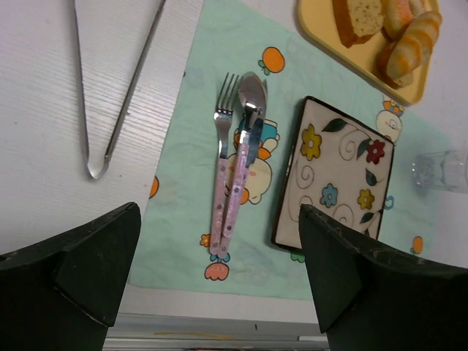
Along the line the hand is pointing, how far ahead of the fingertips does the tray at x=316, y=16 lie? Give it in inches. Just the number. 14.2
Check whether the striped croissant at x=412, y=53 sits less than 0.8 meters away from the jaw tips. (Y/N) Y
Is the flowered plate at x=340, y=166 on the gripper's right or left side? right
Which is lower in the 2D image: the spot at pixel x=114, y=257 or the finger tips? the spot at pixel x=114, y=257
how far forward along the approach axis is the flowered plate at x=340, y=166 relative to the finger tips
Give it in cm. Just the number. 20.8
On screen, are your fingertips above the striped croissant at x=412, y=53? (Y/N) N
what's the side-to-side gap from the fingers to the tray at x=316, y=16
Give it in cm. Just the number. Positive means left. -13.0
